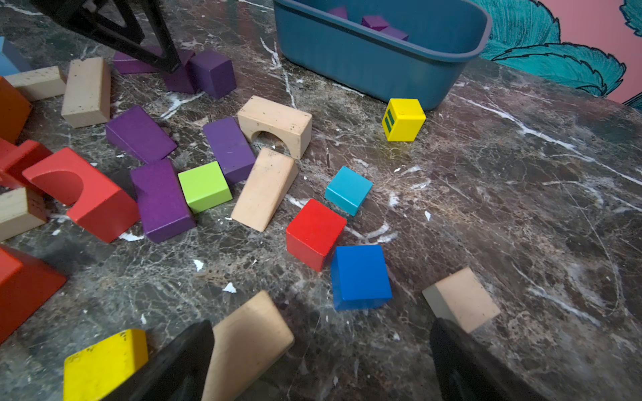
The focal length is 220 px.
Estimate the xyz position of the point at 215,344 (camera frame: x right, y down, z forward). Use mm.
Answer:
(-49, 62, 108)

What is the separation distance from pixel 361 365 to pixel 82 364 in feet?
0.475

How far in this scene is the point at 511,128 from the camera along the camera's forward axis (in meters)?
0.266

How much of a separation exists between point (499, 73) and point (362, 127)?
0.846ft

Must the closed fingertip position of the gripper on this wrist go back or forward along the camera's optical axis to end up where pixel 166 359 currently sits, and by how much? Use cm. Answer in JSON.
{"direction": "back", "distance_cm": 2.4}

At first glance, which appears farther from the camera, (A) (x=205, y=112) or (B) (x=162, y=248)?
(A) (x=205, y=112)

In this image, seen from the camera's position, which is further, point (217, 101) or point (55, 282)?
point (217, 101)

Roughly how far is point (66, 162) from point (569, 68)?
0.618m

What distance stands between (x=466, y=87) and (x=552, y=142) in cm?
11.7

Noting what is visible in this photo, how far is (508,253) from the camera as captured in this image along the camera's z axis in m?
0.181

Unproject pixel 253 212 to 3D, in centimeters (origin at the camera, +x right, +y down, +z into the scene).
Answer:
(-4.9, 0.4, 17.3)

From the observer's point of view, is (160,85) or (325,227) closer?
(325,227)

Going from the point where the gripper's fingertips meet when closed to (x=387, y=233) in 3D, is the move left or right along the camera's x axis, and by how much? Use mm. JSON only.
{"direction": "right", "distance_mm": 55}

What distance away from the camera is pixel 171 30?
1.031 feet

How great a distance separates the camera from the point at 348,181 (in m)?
0.186

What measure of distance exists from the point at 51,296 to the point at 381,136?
0.919 ft

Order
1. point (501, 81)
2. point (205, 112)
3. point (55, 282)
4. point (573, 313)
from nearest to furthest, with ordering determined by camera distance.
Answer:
point (55, 282)
point (573, 313)
point (205, 112)
point (501, 81)

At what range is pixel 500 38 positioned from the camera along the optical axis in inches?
14.28

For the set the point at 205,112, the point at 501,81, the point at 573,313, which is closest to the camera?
the point at 573,313

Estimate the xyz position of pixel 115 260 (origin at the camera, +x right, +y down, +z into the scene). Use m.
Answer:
(-0.137, 0.034, 0.152)

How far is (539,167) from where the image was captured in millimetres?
235

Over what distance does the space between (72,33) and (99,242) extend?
313mm

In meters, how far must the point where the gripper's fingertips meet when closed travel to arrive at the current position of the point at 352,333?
0.056

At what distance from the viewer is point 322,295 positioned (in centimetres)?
15.2

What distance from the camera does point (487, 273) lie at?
0.558 feet

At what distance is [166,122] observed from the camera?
0.224 m

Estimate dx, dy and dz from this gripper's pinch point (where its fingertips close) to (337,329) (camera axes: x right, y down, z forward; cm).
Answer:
(1.2, 2.2, 4.7)
